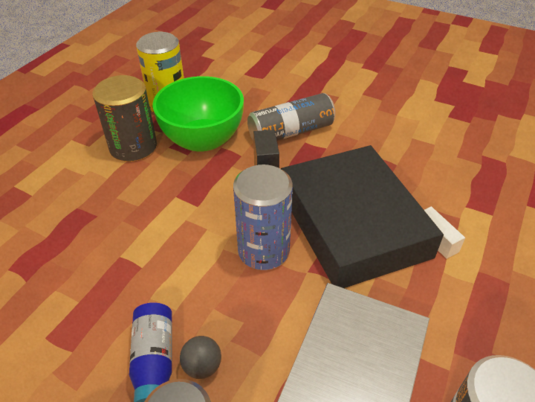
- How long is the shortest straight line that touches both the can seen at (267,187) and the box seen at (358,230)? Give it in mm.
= 26
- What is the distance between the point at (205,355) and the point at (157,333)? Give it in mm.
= 57
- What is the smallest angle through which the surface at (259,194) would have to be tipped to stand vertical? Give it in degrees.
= 90
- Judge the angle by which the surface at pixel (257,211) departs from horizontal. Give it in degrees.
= 90
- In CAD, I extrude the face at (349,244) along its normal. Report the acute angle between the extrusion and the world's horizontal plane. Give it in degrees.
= 90
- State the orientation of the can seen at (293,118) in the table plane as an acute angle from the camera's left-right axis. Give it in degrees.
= 24
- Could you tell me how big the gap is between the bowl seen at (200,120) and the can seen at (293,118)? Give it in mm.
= 9
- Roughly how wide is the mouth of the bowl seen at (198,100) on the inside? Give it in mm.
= 128
